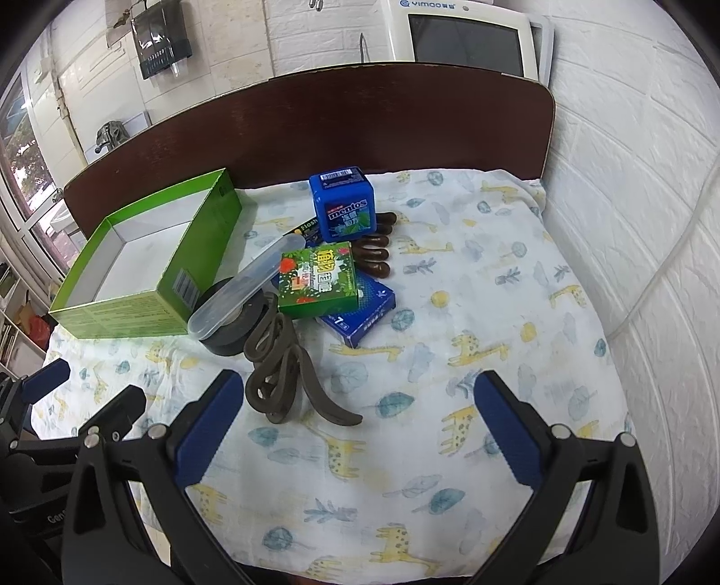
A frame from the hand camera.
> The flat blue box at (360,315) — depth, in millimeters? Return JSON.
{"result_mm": 210}
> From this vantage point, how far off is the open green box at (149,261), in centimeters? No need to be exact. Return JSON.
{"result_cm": 31}
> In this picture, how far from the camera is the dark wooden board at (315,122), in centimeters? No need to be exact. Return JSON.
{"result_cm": 27}
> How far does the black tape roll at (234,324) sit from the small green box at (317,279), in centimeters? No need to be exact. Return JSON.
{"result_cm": 8}
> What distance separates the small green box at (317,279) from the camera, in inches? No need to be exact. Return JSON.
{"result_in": 8}
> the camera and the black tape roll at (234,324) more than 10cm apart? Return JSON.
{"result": true}
